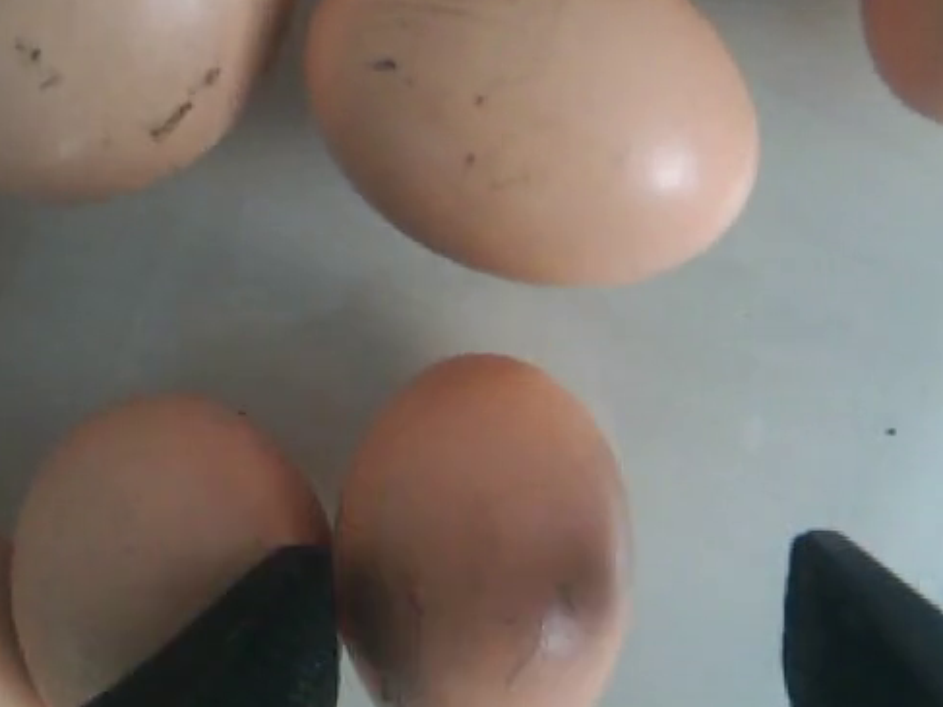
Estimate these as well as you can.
sideways offset of the faintly speckled brown egg at [167, 496] from fingertips: 1.9 inches to the left.
the faintly speckled brown egg at [167, 496] camera distance: 4.8 inches.
